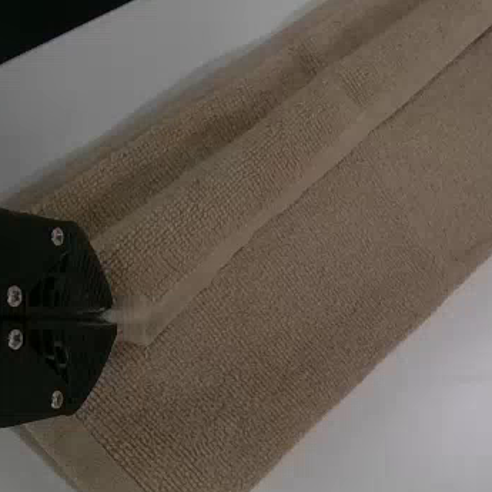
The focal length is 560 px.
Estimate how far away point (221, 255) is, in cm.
24.9
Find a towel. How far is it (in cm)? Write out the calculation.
Pixel: (338, 290)
Edges: (235, 53), (459, 282)
Size in the image = √((459 - 235)² + (282 - 53)²) = 320 px
Physical size ≈ 16.7 cm
Distance = focal length · physical size / size in the image = 560 · 16.7 / 320 = 29.2 cm
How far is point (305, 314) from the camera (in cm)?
27.1
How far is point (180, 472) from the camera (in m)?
0.240
